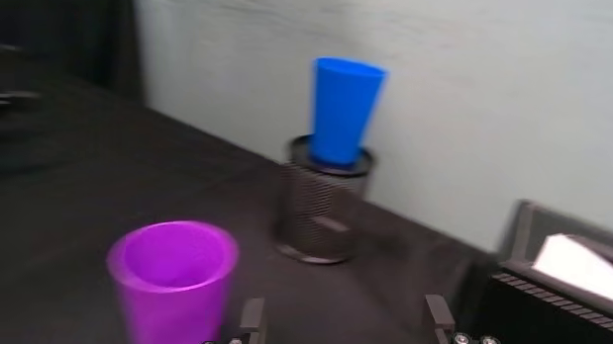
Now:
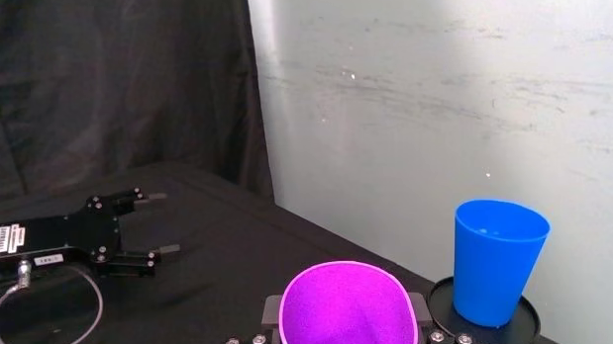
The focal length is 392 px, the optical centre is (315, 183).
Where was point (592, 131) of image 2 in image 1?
[440, 63]
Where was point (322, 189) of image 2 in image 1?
[202, 116]
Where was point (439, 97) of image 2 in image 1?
[319, 24]
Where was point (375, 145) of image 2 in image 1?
[258, 71]
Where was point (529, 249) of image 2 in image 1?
[370, 84]
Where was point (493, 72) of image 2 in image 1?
[367, 3]
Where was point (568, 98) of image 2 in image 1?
[424, 32]
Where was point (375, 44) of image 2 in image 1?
out of view
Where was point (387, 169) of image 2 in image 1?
[268, 95]
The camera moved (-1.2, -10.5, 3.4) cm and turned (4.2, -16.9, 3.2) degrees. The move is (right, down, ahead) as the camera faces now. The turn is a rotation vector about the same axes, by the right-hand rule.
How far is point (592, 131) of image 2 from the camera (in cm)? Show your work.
Same point in image 1: (440, 63)
Lens distortion: small
Without the rotation = (440, 63) rotated by (-4.2, 16.9, -3.2) degrees = (573, 67)
Parallax in y = 67 - 131 = -64 px
Pixels from centre = 67 - 183 = -116 px
Depth = (focal length * move down - pixels from centre * move ahead) / parallax = (392 * (-10.5) - (-116) * 3.4) / (-64) = (-4116 - (-394.4)) / (-64) = -3721.6 / (-64) = 58.1 cm
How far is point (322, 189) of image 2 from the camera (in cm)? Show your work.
Same point in image 1: (202, 116)
Lens distortion: small
Without the rotation = (202, 116) rotated by (-4.2, 16.9, -3.2) degrees = (318, 150)
Parallax in y = 150 - 189 = -39 px
Pixels from centre = 150 - 183 = -33 px
Depth = (focal length * move down - pixels from centre * move ahead) / parallax = (392 * (-10.5) - (-33) * 3.4) / (-39) = (-4116 - (-112.2)) / (-39) = -4003.8 / (-39) = 102.7 cm
